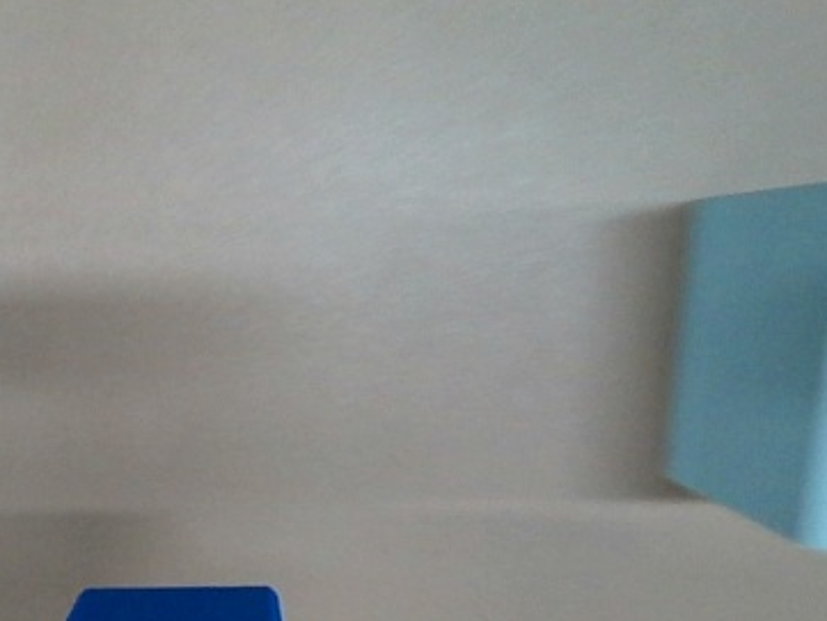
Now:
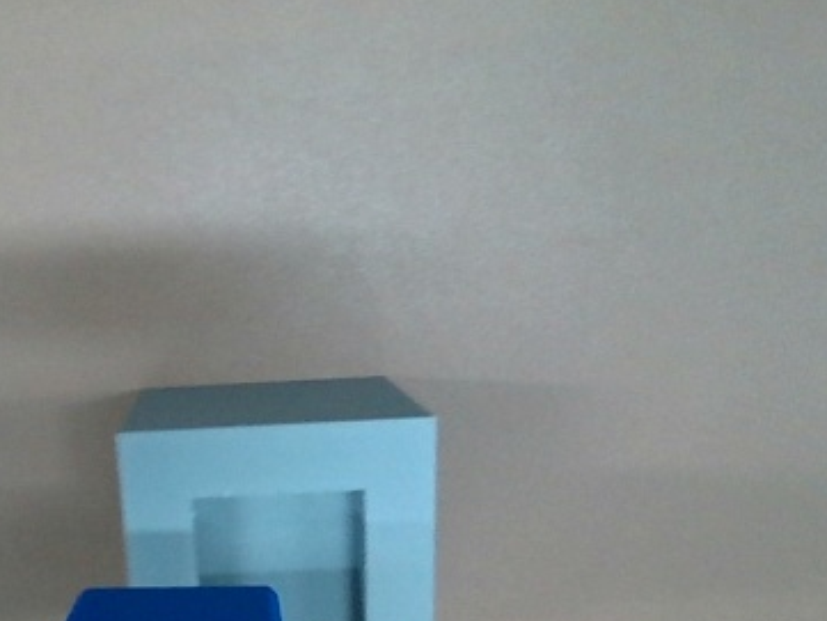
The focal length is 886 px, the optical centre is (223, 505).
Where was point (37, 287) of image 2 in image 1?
[589, 70]
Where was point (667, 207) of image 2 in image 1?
out of view
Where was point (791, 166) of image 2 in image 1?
out of view
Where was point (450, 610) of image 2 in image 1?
out of view
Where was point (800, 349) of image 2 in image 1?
out of view
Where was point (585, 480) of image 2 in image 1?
out of view
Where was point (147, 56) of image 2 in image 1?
out of view
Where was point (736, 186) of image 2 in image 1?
out of view
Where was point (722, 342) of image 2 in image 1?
out of view
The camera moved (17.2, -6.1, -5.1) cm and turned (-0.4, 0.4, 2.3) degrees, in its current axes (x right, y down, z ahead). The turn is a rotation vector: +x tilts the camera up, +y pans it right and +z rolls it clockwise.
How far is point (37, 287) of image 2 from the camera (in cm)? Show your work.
Same point in image 1: (589, 70)
Lens distortion: small
With the camera's turn undone = (589, 70) rotated by (0.4, -0.4, -2.3) degrees = (565, 49)
Shift in x = 565 − 37 = 528 px
Pixels from centre = 565 − 223 = 342 px
Depth = (focal length × move right − pixels from centre × move ahead) / shift = (886 × 17.2 − 342 × (-5.1)) / 528 = (15239.2 − (-1744.2)) / 528 = 16983.4 / 528 = 32.2 cm
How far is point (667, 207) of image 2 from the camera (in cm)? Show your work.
Same point in image 1: out of view, so can't triangulate
Depth by eye ≈ 31.3 cm
